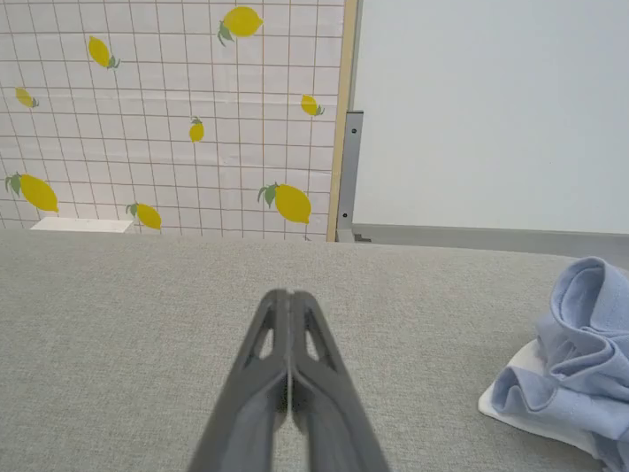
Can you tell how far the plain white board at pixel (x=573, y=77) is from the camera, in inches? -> ~38.5 in
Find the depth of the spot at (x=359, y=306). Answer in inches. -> ~14.0 in
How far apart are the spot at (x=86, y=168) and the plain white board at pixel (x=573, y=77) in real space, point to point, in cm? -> ~105.1 cm
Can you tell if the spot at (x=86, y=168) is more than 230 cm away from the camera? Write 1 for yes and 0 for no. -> 0
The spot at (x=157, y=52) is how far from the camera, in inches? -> ~32.3 in
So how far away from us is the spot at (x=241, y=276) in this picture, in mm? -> ~387 mm
